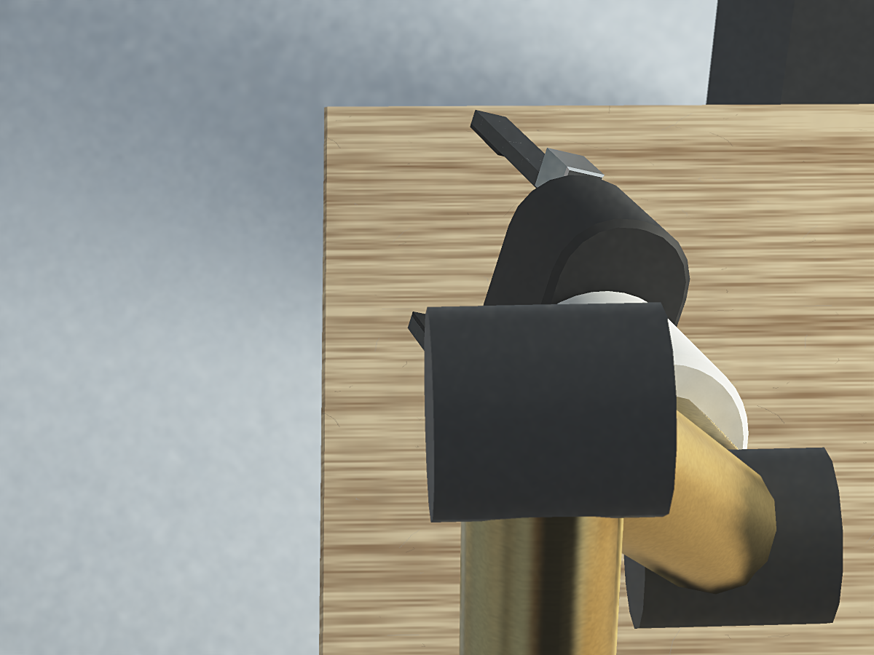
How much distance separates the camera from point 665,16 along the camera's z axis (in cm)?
279.6

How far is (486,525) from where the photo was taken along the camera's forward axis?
66.3 centimetres

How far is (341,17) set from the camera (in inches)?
109.63

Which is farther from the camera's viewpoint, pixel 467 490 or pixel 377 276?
pixel 377 276

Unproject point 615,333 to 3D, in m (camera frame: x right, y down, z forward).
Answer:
(0.047, 0.002, 0.644)

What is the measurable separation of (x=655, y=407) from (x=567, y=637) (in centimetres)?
7.8

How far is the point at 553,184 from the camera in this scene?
95.2cm

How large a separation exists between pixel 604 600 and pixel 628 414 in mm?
68

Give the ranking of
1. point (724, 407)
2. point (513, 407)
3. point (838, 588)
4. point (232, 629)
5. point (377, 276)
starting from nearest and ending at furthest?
point (513, 407)
point (838, 588)
point (724, 407)
point (377, 276)
point (232, 629)

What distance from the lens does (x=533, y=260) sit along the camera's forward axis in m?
0.93

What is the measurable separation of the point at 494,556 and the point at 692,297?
2.406 feet

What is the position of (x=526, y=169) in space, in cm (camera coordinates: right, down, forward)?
(3.7, -6.5, 100.9)

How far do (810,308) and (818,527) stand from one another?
0.61 meters

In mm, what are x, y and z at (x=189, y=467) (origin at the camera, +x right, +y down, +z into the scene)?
(-228, 129, 2263)

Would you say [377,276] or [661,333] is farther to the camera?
[377,276]

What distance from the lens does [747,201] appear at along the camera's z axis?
1446mm

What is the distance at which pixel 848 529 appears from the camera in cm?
125.5

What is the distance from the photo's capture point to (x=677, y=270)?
3.025 ft

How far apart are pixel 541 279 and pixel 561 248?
1.6 cm

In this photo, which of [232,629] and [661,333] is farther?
[232,629]

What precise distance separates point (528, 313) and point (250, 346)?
1.74 m

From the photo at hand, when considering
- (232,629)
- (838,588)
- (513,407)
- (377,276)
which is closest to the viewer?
(513,407)

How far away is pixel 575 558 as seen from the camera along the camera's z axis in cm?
66.3
